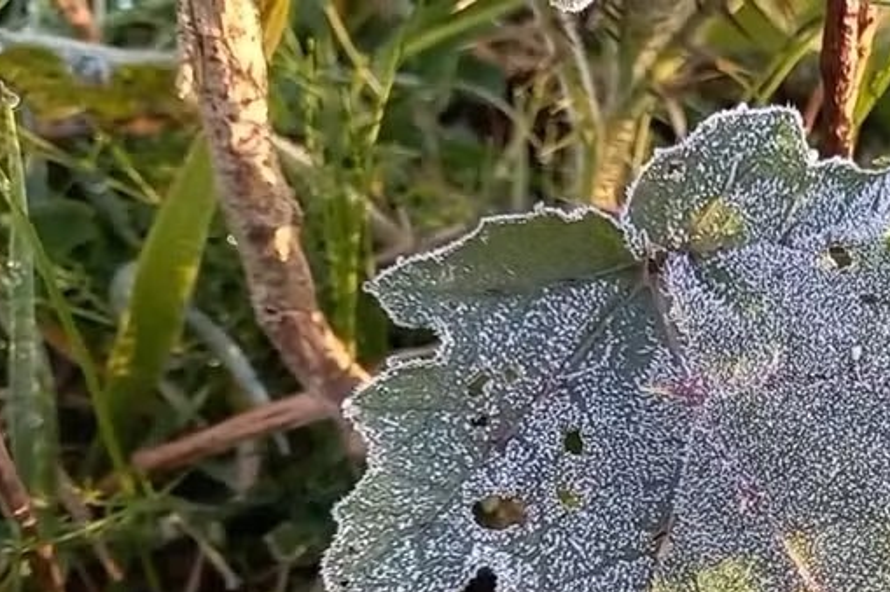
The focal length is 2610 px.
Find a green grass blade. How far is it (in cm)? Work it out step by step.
Pixel: (27, 336)
Endpoints: (9, 98), (37, 500)
Span in the image = √((37 - 9)² + (500 - 98)²) = 403 px
Actual span ≈ 5.7 cm
Distance = focal length × actual span / span in the image = 2610 × 5.7 / 403 = 36.9 cm
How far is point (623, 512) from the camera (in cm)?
30.8
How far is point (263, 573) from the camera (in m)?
0.38
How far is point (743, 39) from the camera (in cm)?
37.2
